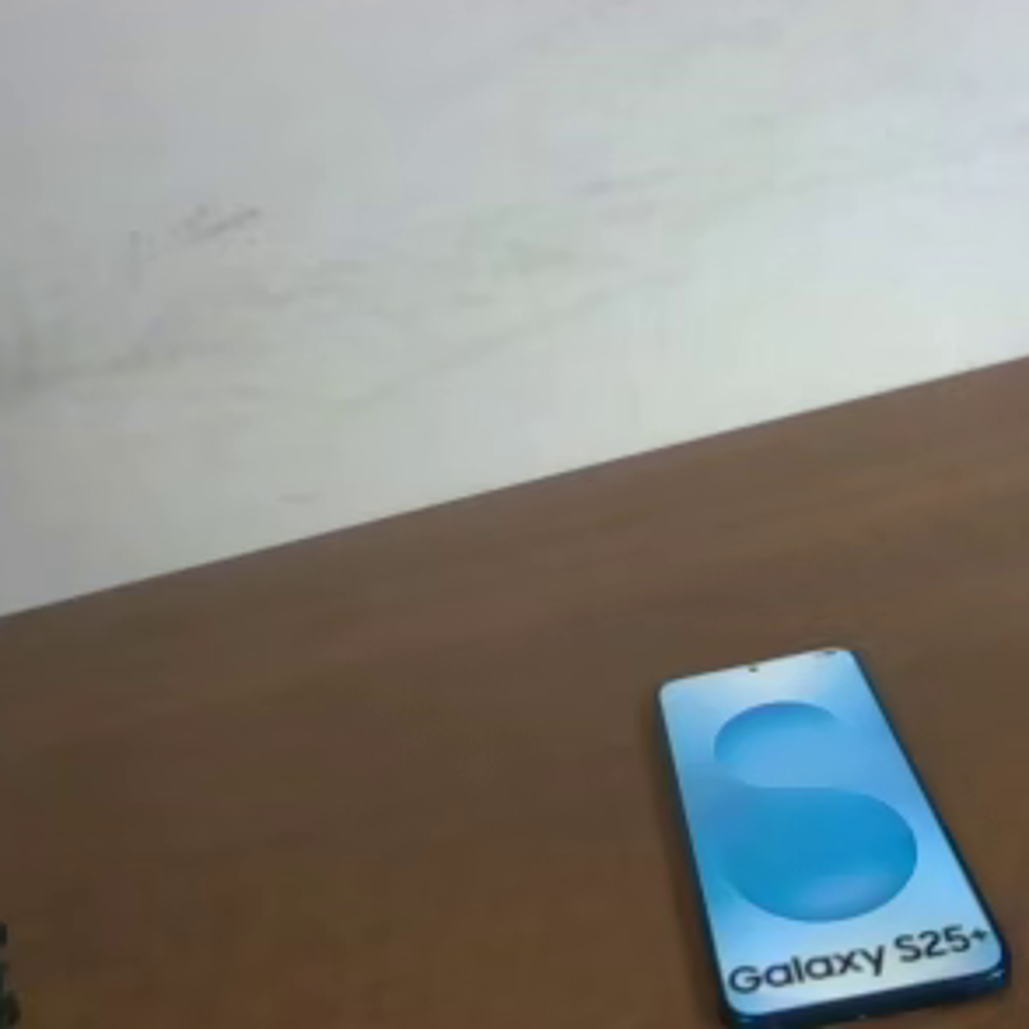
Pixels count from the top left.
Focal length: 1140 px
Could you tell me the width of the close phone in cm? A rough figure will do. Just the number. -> 7
